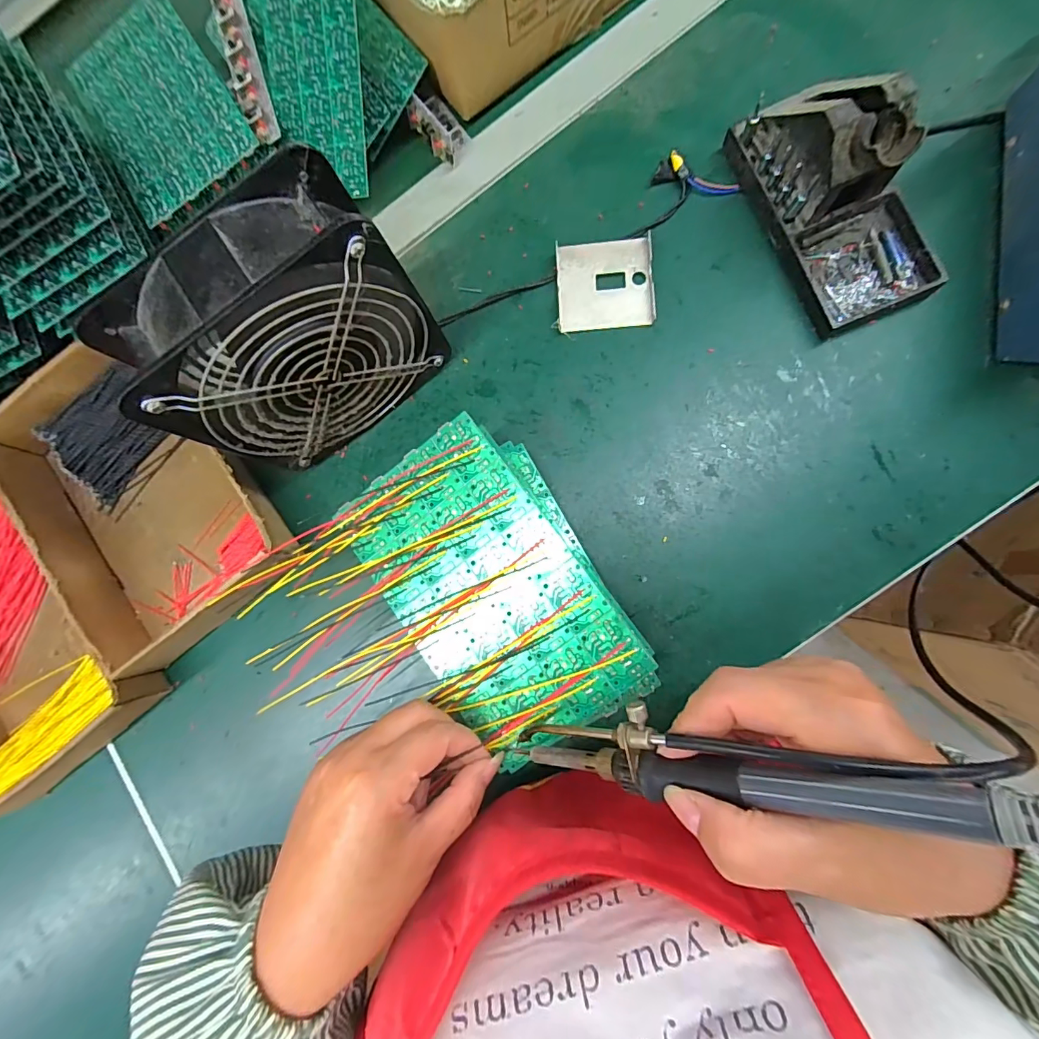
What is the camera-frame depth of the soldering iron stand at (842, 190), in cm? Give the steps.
Edges: (806, 88), (900, 308)
Actual size across the line of sight ≈ 15.0 cm
Apparent size = sqrt((900 - 806)^2 + (308 - 88)^2) = 239 px
Focal length ≈ 470 px
Distance = focal length * actual size / apparent size = 470 * 15.0 / 239 = 29.5 cm
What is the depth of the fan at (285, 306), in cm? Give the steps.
Edges: (128, 418), (376, 225)
Actual size across the line of sight ≈ 19.4 cm
Apparent size = sqrt((376 - 128)^2 + (418 - 225)^2) = 314 px
Distance = focal length * actual size / apparent size = 470 * 19.4 / 314 = 29.0 cm
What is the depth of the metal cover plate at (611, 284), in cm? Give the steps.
Edges: (556, 283), (653, 283)
Actual size across the line of sight ≈ 7.2 cm
Apparent size = 653 - 556 = 97 px
Distance = focal length * actual size / apparent size = 470 * 7.2 / 97 = 34.9 cm
